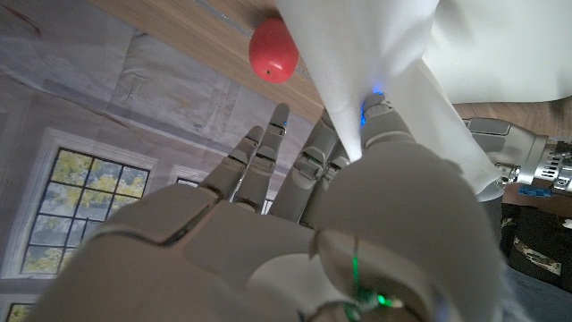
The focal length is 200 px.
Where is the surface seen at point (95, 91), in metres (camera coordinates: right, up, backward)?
(-0.419, 0.152, -0.427)

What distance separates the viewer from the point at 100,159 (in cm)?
44.3

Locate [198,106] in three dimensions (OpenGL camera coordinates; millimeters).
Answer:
(-247, 153, -538)

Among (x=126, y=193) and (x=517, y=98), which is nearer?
(x=517, y=98)

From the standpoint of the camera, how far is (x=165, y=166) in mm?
509

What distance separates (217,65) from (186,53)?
0.08 metres

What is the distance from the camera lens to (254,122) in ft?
2.05

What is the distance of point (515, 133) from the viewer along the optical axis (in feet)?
0.89

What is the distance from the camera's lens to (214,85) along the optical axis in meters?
0.56

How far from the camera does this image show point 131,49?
453 millimetres

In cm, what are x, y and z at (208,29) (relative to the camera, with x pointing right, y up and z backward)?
(-15.1, 23.7, -36.8)

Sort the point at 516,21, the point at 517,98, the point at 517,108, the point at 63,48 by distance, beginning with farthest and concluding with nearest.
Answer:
1. the point at 63,48
2. the point at 517,108
3. the point at 517,98
4. the point at 516,21

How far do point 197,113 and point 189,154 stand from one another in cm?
10.4

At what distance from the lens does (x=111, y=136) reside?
447mm

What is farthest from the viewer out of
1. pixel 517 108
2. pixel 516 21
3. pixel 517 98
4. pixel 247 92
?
pixel 247 92

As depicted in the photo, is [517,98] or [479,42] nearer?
[479,42]

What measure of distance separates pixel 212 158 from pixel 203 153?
1.08 inches

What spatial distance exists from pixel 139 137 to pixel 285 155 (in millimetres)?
411

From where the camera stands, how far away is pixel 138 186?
485 mm

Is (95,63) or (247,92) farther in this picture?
(247,92)

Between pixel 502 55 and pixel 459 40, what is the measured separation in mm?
50

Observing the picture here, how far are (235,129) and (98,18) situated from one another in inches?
13.79

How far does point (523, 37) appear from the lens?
19.1cm
